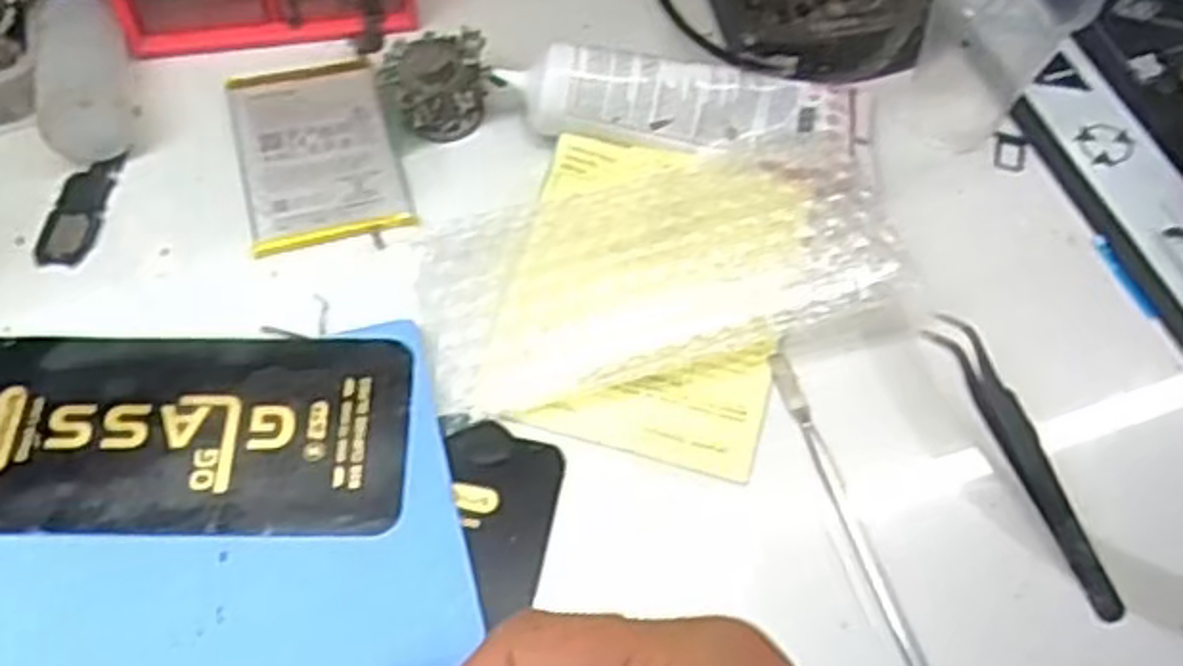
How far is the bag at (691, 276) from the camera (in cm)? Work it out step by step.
Edge pixels: (422, 320), (888, 225)
True size across the view ≈ 18.0 cm
Size in the image = √((888 − 422)² + (320 − 225)²) = 476 px
Focal length ≈ 1080 px
Depth = focal length × true size / size in the image = 1080 × 18.0 / 476 = 40.8 cm
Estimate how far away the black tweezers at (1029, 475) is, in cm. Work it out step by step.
Edge pixels: (938, 315), (1125, 613)
True size across the view ≈ 12.4 cm
Size in the image = √((1125 − 938)² + (613 − 315)²) = 352 px
Depth = focal length × true size / size in the image = 1080 × 12.4 / 352 = 38.0 cm
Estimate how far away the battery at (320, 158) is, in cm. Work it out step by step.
Edge pixels: (298, 68), (335, 239)
True size across the view ≈ 7.3 cm
Size in the image = √((335 − 298)² + (239 − 68)²) = 175 px
Depth = focal length × true size / size in the image = 1080 × 7.3 / 175 = 45.1 cm
